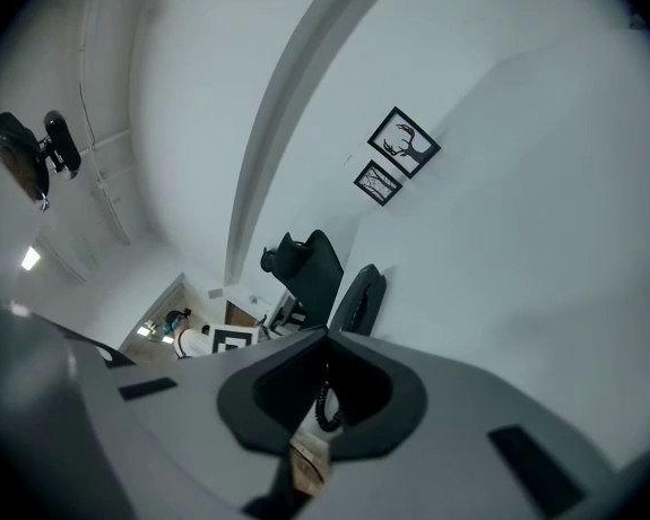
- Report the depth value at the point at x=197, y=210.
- 1.262 metres
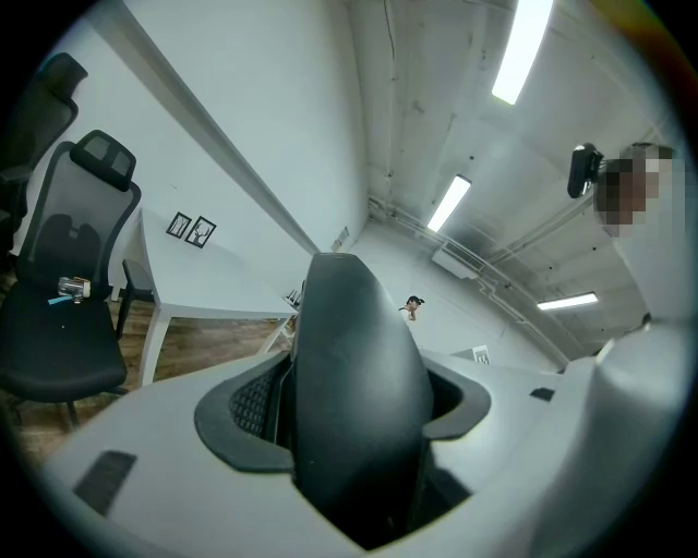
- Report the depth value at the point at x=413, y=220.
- 2.957 metres
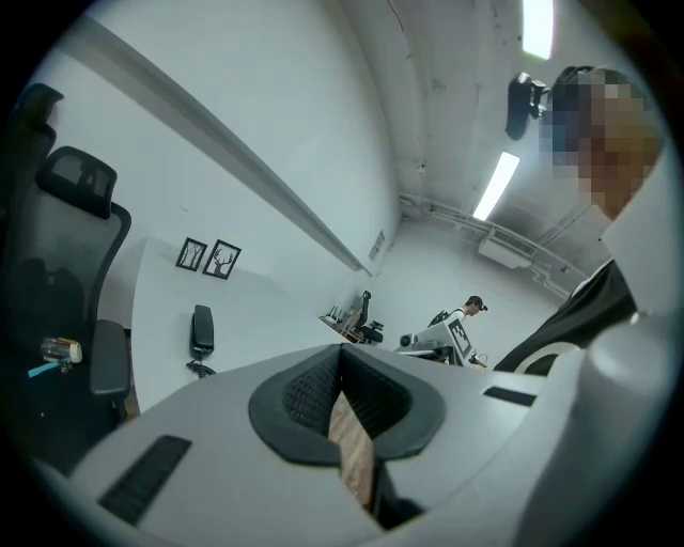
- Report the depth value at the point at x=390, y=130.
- 1.607 metres
